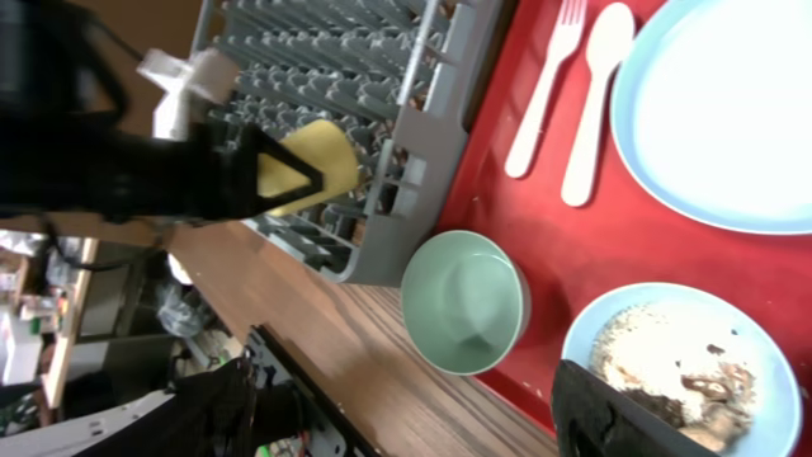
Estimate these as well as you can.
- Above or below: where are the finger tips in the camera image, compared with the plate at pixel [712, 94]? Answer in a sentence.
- The finger tips appear below the plate at pixel [712, 94] in the camera image.
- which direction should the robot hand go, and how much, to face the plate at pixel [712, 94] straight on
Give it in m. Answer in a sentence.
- Centering the claw on the plate at pixel [712, 94] means moving it 0.212 metres to the right and 0.038 metres up.
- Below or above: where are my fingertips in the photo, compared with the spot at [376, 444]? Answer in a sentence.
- The fingertips appear above the spot at [376, 444] in the photo.
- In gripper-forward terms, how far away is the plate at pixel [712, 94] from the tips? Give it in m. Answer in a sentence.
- Along where the gripper points, the separation between its tips and the plate at pixel [712, 94] is 0.223 metres.
